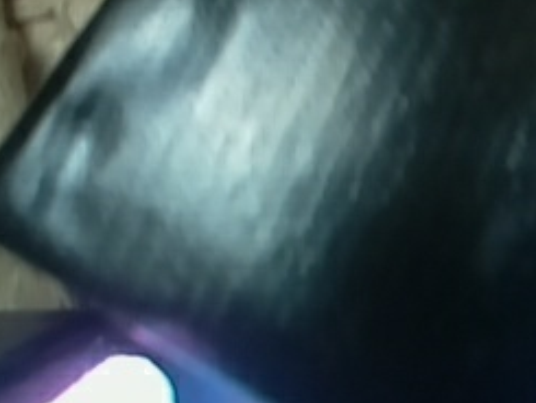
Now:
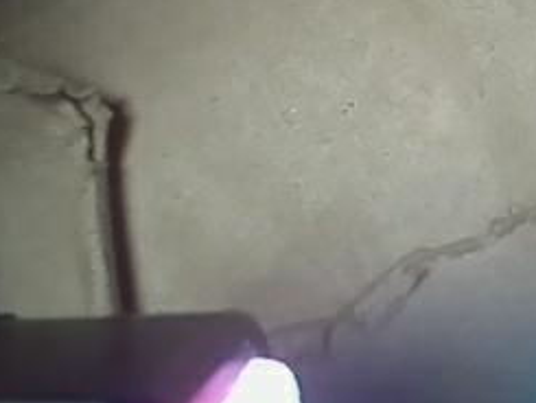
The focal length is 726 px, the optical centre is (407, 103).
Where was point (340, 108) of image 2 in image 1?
out of view
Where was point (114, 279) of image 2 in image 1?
out of view
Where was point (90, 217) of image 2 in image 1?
out of view
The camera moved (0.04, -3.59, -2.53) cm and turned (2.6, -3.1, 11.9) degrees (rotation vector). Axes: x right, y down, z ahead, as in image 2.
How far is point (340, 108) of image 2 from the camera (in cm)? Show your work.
Same point in image 1: out of view, so can't triangulate
Estimated depth ≈ 10.9 cm
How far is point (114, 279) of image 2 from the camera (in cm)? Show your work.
Same point in image 1: out of view, so can't triangulate
Estimated depth ≈ 10.7 cm
